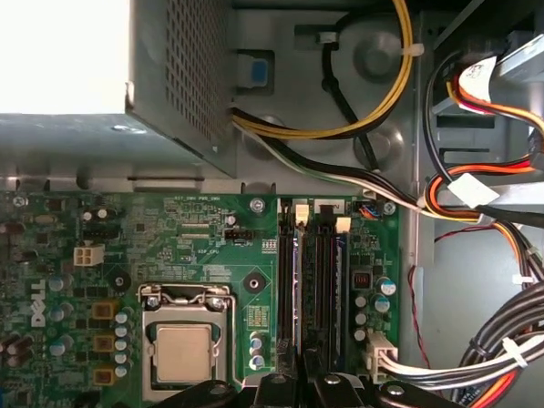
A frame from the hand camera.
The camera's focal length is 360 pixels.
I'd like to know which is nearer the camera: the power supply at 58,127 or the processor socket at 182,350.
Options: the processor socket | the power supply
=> the power supply
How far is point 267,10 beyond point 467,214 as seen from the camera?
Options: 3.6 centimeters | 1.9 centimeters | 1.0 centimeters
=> 3.6 centimeters
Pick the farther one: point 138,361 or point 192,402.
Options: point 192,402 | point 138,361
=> point 138,361
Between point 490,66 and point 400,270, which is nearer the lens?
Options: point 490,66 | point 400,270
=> point 490,66
